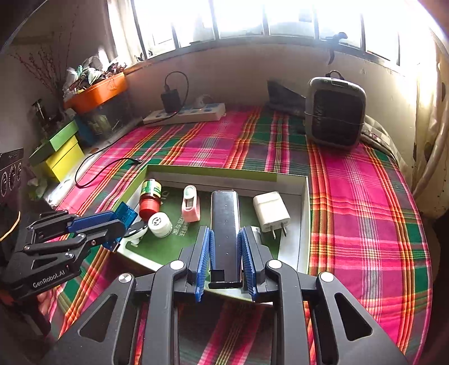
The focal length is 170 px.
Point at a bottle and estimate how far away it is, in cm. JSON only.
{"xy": [150, 199], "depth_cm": 21.3}
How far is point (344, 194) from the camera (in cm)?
20.6
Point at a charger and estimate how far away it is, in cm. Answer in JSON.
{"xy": [271, 209], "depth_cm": 18.4}
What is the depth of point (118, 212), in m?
0.158
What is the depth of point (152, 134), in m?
0.438
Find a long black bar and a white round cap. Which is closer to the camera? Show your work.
Long black bar: at (226, 230), depth ~ 12.2 cm
White round cap: at (160, 225), depth ~ 19.3 cm
Depths: 12.2 < 19.3
Closer: long black bar
